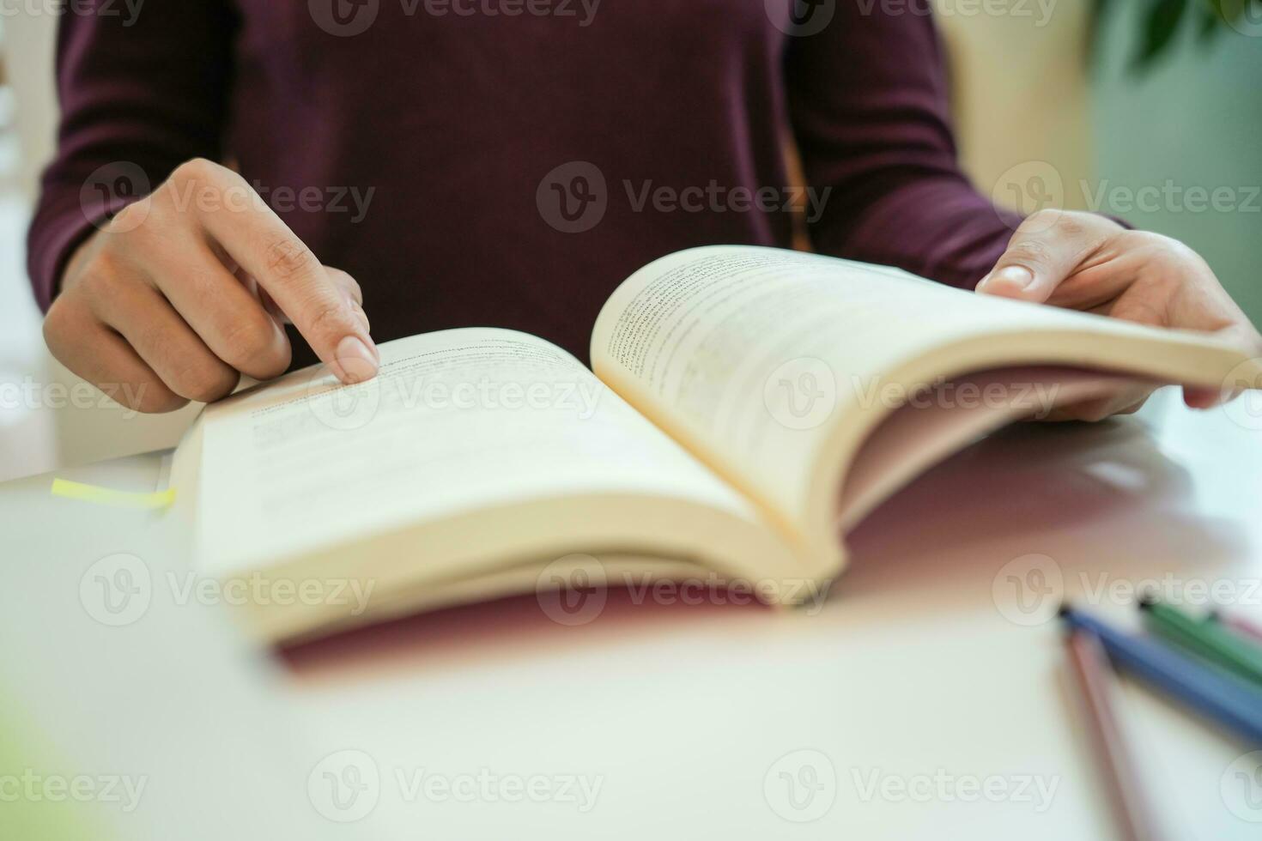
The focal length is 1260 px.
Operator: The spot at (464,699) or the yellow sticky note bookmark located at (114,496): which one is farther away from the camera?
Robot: The yellow sticky note bookmark located at (114,496) lies farther out.
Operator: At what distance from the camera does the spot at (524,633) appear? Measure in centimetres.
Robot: It's about 23.0cm away.
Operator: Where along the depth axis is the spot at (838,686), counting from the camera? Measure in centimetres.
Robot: Around 21.2cm.
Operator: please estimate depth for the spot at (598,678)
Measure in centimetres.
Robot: 21.6cm from the camera.
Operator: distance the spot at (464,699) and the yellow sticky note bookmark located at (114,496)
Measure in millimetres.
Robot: approx 123mm
